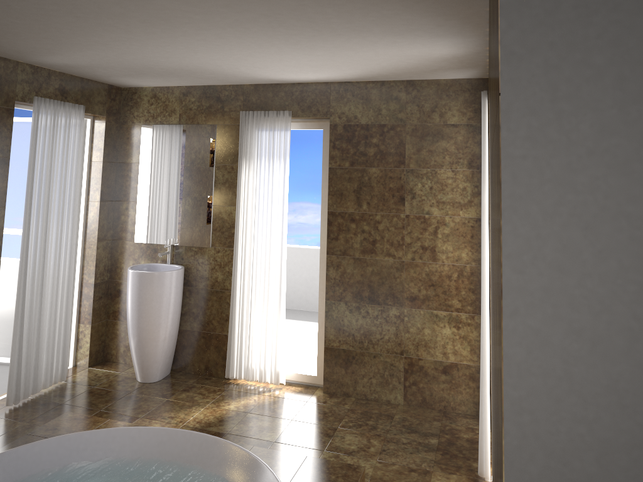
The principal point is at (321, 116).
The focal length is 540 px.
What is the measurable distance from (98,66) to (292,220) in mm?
15569

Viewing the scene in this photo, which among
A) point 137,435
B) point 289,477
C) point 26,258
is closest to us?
point 289,477

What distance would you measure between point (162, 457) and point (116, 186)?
101 inches

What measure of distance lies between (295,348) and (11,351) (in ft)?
8.52

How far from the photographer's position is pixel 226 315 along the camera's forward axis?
4603mm

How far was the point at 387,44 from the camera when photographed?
3.25m

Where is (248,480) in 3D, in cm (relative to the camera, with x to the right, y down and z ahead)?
(-38, 189, 282)

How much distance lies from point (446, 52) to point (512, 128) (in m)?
3.01

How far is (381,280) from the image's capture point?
4263 millimetres

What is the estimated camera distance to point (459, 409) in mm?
3989

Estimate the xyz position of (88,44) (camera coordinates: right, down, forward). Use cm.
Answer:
(-147, -46, 343)

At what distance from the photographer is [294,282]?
712 centimetres

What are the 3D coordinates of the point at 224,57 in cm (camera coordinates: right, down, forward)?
(-66, -40, 372)

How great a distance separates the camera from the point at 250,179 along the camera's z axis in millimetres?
4662

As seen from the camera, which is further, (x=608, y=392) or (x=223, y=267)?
(x=223, y=267)

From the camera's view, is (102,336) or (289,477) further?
(102,336)

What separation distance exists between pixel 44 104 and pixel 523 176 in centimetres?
442

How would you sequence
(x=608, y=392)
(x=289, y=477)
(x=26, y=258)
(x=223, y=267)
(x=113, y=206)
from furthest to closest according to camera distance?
1. (x=113, y=206)
2. (x=223, y=267)
3. (x=26, y=258)
4. (x=289, y=477)
5. (x=608, y=392)

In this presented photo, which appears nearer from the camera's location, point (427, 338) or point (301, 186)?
point (427, 338)

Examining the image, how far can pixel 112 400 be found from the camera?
4061 mm

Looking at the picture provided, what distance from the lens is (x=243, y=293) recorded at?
4.53m

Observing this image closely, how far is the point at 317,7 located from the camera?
2.56m

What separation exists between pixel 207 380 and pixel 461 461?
2164 millimetres
